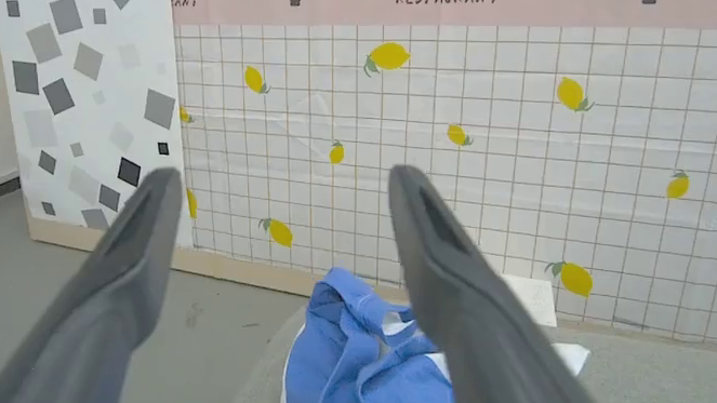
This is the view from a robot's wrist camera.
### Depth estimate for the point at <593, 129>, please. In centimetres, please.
about 94 centimetres

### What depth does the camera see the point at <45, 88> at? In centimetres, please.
about 116 centimetres

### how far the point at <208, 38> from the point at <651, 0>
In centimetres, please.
about 77 centimetres

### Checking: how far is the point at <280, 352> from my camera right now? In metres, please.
about 0.53 metres

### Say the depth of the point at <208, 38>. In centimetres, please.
about 102 centimetres

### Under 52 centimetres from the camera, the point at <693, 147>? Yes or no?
no

